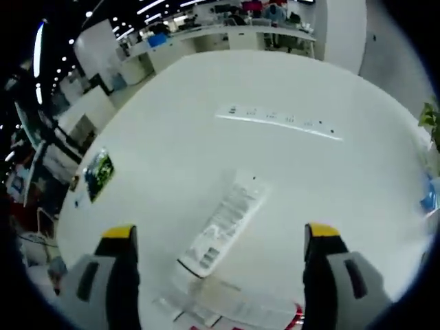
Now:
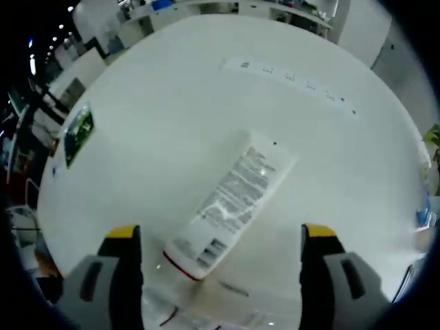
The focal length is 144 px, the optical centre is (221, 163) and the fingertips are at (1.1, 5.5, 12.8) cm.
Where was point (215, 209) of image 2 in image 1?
[211, 228]
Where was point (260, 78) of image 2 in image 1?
[245, 122]
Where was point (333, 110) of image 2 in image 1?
[310, 136]
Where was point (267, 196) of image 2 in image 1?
[248, 217]
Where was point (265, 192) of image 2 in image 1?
[245, 215]
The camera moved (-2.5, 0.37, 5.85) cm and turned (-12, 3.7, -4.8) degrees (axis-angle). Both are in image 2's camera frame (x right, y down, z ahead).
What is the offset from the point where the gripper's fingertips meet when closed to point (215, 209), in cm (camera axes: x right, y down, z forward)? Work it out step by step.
Same point in image 1: (211, 228)
Lens distortion: too large to triangulate
Estimated depth: about 13.0 cm
Right of the camera: about -0.6 cm
Down from the camera: about 4.3 cm
From the fingertips = (right, down, depth) - fingertips = (-0.6, 4.3, 13.0) - (1.1, 5.5, 12.8) = (-1.7, -1.2, 0.2) cm
If I closed now, would that point be between the fingertips? maybe
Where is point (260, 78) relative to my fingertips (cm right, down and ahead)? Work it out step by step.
Same point in image 1: (245, 122)
Lens distortion: too large to triangulate
Estimated depth: about 20.0 cm
Right of the camera: about 6.5 cm
Down from the camera: about -14.0 cm
From the fingertips = (right, down, depth) - fingertips = (6.5, -14.0, 20.0) - (1.1, 5.5, 12.8) = (5.4, -19.5, 7.2) cm
If I closed now, would that point be between the fingertips? no
